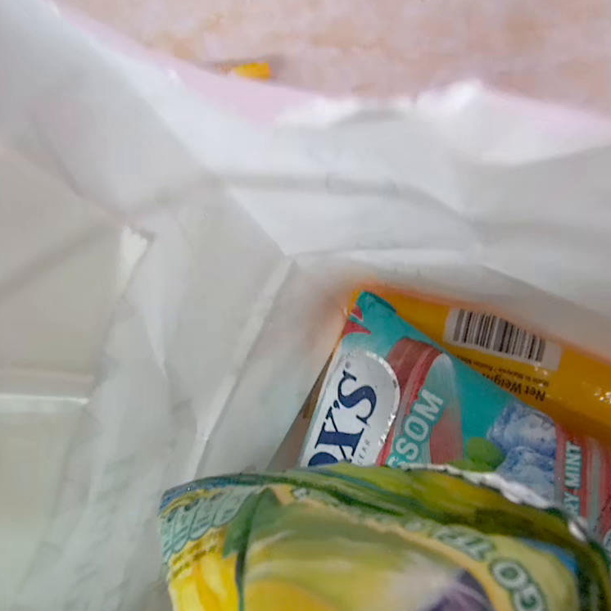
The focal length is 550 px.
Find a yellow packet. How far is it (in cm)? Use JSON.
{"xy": [572, 386], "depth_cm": 22.4}
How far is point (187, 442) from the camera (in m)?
0.178
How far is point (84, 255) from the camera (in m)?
0.111
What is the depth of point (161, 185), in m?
0.119
